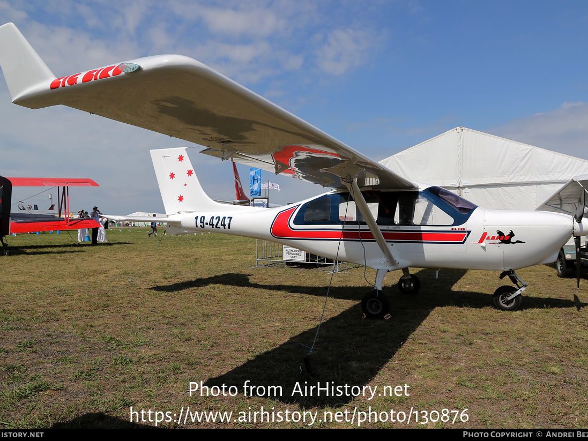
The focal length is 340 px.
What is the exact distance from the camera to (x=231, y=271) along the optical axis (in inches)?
404

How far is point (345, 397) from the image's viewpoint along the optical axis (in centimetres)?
297

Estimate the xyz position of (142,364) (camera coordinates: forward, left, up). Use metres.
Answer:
(3.70, 1.63, -1.55)

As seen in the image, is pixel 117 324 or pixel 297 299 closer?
pixel 117 324

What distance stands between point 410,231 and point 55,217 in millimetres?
18173

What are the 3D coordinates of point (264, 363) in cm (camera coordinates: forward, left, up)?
(367, 32, -153)

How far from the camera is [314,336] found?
4.57 m

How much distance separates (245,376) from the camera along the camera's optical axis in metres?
3.37

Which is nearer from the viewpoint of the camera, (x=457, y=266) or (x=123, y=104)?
(x=123, y=104)

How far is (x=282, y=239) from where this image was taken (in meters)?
7.04

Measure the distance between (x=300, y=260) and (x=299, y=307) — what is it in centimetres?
502

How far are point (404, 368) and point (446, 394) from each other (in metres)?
0.58

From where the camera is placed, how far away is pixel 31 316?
219 inches

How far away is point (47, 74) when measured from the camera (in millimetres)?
2108

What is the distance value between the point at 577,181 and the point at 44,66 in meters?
9.08

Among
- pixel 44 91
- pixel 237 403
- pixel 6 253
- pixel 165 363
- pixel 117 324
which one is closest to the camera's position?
pixel 44 91

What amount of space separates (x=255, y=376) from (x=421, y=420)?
5.05 feet

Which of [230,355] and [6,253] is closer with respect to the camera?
[230,355]

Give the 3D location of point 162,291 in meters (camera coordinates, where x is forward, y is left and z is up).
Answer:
(7.50, 2.86, -1.55)

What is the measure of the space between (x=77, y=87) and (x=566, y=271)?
11284mm

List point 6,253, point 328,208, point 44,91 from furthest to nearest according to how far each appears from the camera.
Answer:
1. point 6,253
2. point 328,208
3. point 44,91

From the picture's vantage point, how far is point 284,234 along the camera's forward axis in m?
6.97

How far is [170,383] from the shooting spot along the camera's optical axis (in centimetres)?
325
